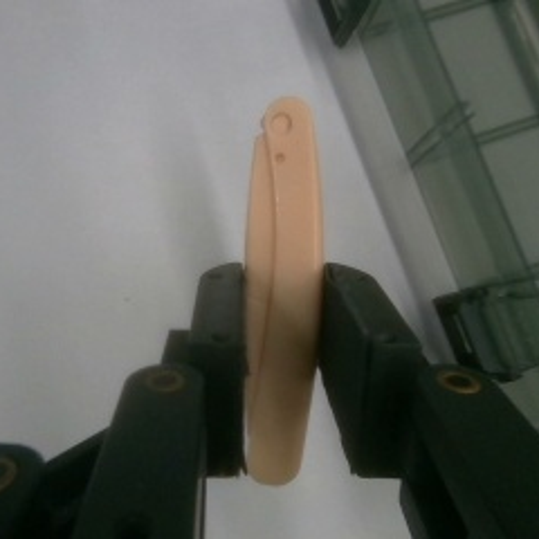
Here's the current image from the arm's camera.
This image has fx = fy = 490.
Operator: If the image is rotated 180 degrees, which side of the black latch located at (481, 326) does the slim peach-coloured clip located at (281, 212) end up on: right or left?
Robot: right
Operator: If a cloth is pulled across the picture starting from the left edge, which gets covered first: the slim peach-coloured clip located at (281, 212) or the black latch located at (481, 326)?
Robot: the slim peach-coloured clip
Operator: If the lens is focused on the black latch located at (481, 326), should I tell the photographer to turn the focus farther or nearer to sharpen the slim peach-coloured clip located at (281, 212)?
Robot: nearer
